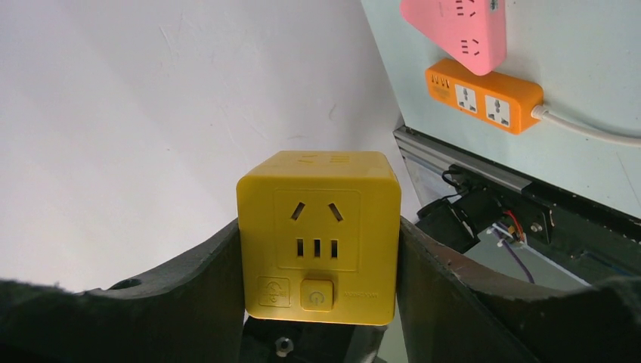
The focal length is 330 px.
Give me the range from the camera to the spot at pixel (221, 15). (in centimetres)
59.1

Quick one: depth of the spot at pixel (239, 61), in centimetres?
63.0

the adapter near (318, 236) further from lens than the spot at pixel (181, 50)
nope

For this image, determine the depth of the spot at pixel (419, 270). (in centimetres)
10.0

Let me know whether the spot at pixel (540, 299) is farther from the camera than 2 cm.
yep

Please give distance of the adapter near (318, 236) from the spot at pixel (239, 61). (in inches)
23.3

